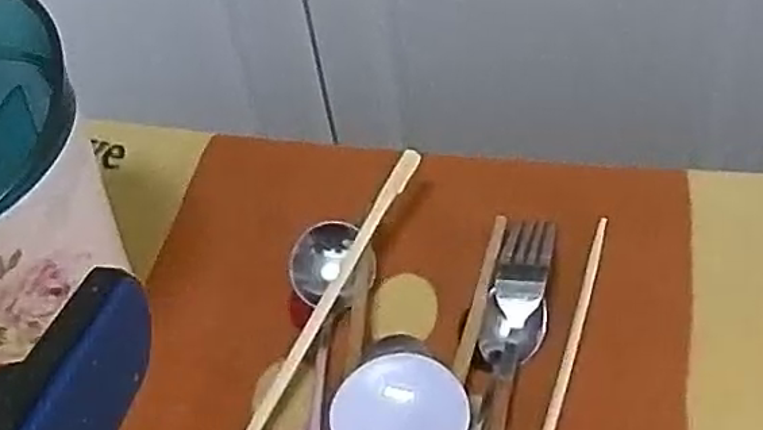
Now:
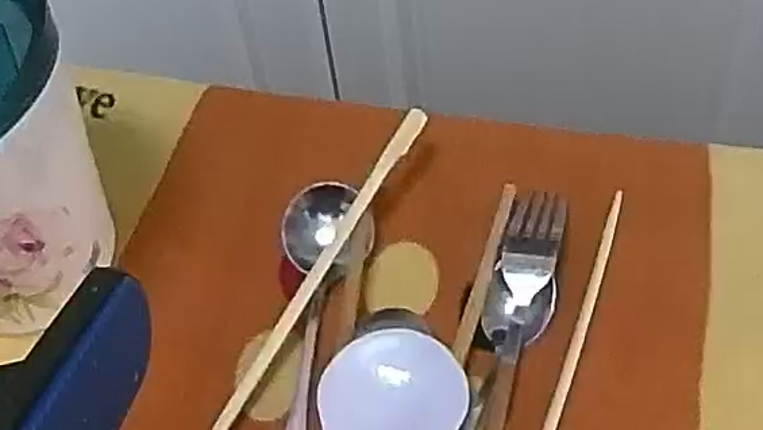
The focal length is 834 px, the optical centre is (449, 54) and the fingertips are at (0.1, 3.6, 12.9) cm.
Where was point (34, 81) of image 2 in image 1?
[55, 138]
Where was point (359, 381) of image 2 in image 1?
[368, 402]
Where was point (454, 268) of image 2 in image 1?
[451, 295]
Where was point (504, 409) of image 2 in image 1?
[503, 422]
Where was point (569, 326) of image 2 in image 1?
[560, 343]
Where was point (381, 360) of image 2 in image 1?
[387, 382]
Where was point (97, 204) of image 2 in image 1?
[115, 249]
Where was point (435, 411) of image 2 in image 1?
[439, 426]
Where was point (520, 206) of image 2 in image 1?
[511, 235]
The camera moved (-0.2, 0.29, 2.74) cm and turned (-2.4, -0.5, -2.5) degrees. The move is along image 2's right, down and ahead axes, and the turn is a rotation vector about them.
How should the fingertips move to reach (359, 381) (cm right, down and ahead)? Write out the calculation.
Match in image 1: (368, 402)
Lens distortion: too large to triangulate
Depth ≈ 28.9 cm
Right of the camera ≈ -3.3 cm
Down from the camera ≈ 12.0 cm
Offset = (right, down, depth) − fingertips = (-3.3, 12.0, 28.9) − (0.1, 3.6, 12.9) = (-3.4, 8.4, 16.0) cm
Would the fingertips close on that exact spot? no
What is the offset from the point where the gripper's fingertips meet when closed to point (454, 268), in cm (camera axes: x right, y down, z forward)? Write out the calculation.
Match in image 1: (451, 295)
Lens distortion: too large to triangulate
Depth ≈ 34.9 cm
Right of the camera ≈ 0.2 cm
Down from the camera ≈ 9.2 cm
Offset = (right, down, depth) − fingertips = (0.2, 9.2, 34.9) − (0.1, 3.6, 12.9) = (0.1, 5.6, 22.0) cm
Would the fingertips close on that exact spot? no
